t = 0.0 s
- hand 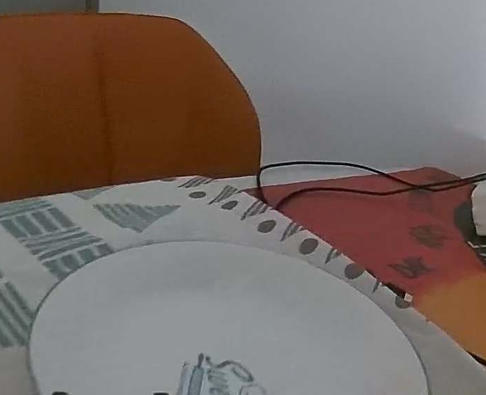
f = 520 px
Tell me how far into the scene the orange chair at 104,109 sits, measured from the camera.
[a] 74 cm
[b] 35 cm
a

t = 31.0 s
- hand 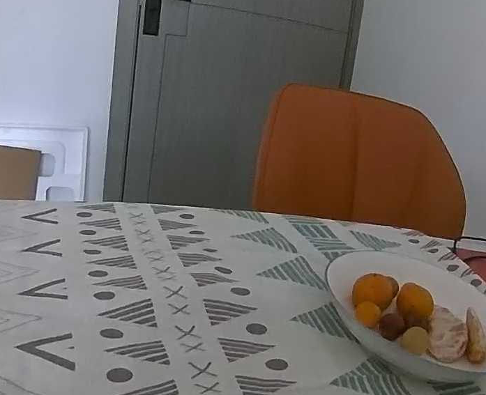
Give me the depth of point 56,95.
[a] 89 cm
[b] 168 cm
b

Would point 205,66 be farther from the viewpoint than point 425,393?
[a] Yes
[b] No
a

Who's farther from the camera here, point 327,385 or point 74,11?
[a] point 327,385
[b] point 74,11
b

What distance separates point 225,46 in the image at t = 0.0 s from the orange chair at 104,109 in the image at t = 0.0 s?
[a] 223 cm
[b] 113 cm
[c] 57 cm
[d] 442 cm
c

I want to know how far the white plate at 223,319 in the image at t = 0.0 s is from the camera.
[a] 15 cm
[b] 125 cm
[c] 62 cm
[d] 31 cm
d

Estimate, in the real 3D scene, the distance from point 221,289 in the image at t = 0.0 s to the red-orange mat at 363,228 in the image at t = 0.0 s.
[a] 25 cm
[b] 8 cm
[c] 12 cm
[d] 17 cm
a

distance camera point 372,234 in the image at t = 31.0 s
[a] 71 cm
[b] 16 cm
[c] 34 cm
a

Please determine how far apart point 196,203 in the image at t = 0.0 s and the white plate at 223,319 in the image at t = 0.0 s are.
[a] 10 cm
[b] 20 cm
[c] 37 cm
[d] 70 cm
b

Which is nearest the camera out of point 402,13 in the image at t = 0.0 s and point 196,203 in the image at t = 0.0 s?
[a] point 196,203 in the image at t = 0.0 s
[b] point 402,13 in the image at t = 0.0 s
a

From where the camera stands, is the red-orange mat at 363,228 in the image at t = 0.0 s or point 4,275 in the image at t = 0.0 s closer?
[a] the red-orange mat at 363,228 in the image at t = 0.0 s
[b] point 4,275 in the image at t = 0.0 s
b

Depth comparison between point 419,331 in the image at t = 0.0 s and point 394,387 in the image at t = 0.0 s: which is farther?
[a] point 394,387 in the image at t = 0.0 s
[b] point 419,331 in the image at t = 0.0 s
b

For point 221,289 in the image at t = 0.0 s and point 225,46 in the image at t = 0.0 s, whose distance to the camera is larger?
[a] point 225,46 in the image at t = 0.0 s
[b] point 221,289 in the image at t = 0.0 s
a

